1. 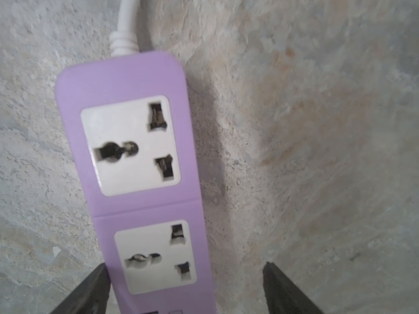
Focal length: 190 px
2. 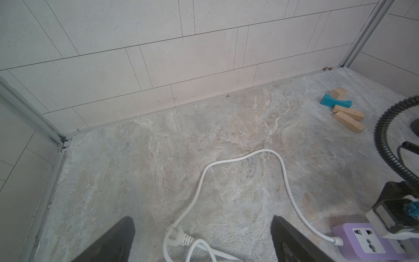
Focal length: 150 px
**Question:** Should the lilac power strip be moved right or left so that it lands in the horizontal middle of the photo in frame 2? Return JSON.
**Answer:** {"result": "left"}

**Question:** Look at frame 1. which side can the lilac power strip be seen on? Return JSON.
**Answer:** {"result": "left"}

